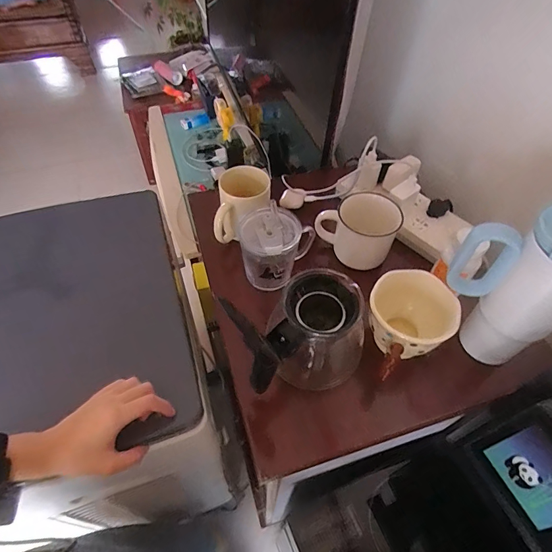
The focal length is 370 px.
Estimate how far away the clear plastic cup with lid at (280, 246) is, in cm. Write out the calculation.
Edge pixels: (293, 213), (248, 281)
Real size ≈ 11.7 cm
Apparent size = √((293 - 248)² + (281 - 213)²) = 82 px
Distance from the camera = focal length · real size / apparent size = 370 · 11.7 / 82 = 52.8 cm
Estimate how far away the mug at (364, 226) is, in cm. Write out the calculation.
Edge pixels: (335, 256), (397, 203)
Real size ≈ 12.6 cm
Apparent size = √((397 - 335)² + (256 - 203)²) = 82 px
Distance from the camera = focal length · real size / apparent size = 370 · 12.6 / 82 = 56.9 cm
